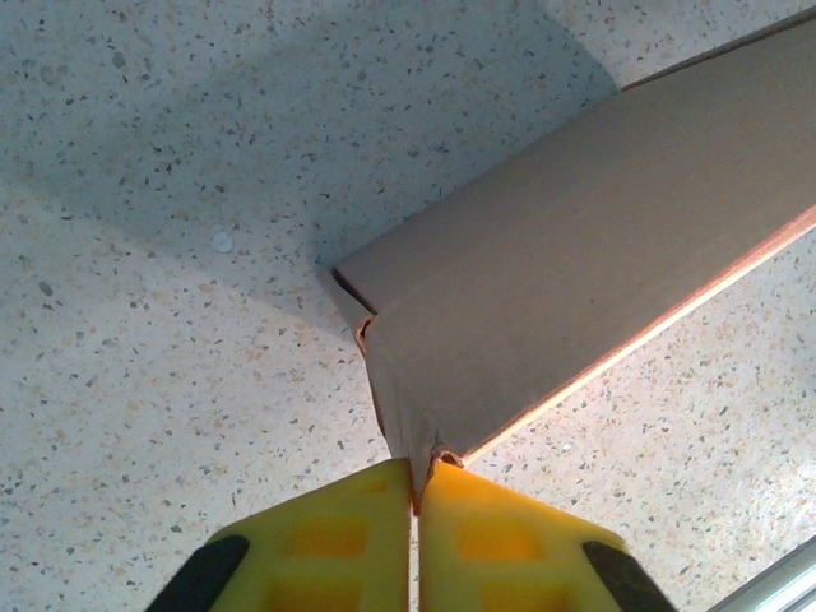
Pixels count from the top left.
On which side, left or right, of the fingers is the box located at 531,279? Right, judging by the image.
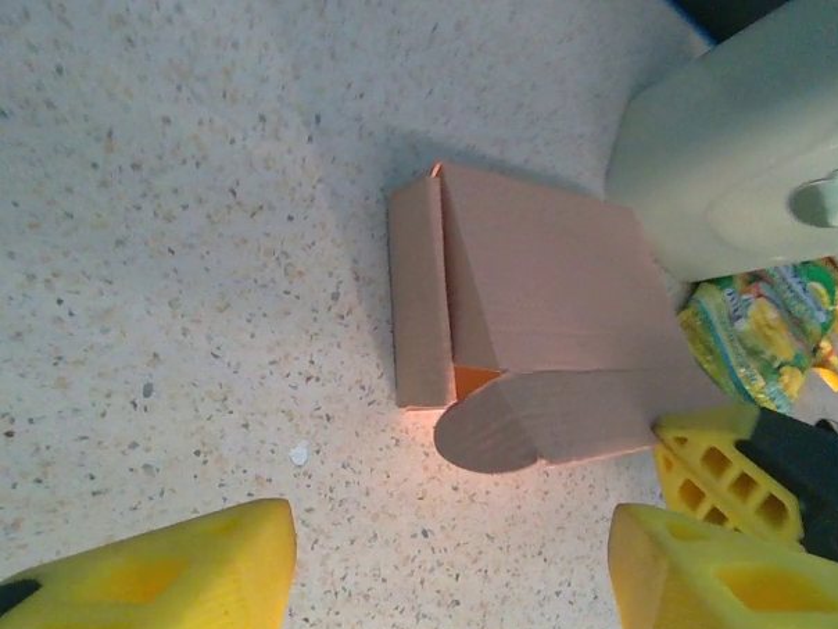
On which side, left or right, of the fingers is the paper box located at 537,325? Right, judging by the image.
